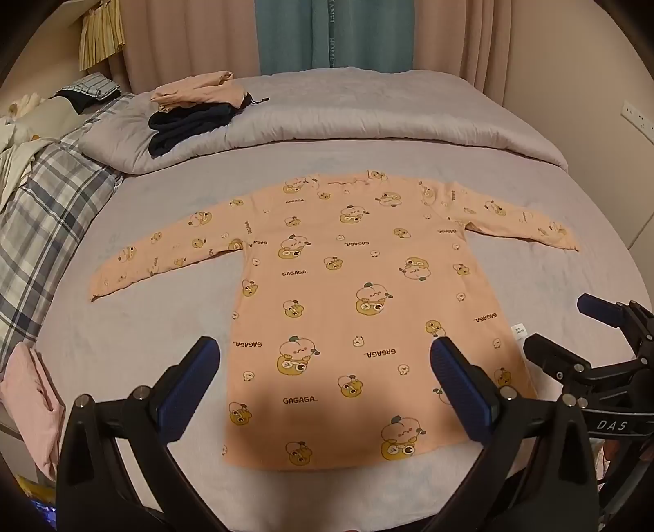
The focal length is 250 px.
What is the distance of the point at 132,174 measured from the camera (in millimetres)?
567

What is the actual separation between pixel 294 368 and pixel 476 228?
0.362 metres

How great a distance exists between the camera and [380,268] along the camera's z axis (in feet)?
1.089

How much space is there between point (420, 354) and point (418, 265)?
0.130 metres

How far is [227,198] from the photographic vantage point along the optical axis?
46.0 cm

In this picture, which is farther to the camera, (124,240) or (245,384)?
(124,240)

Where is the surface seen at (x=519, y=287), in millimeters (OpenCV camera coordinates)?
(295, 30, 305)

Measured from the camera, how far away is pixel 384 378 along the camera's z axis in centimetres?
24.2

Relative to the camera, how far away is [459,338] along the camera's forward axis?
26.4 cm

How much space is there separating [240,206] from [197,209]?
0.323 ft

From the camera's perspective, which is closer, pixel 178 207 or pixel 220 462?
pixel 220 462

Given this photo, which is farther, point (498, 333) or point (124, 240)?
point (124, 240)

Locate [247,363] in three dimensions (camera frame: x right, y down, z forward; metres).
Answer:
(-0.090, 0.107, 0.255)

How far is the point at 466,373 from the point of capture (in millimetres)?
79

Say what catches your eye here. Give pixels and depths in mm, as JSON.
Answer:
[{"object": "rolled grey duvet", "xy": [368, 119], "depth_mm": 553}, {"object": "pale grey bed sheet", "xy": [172, 327], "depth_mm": 286}]

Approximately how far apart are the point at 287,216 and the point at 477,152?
0.578 meters

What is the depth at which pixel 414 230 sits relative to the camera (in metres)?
0.376

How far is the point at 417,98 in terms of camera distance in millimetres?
708
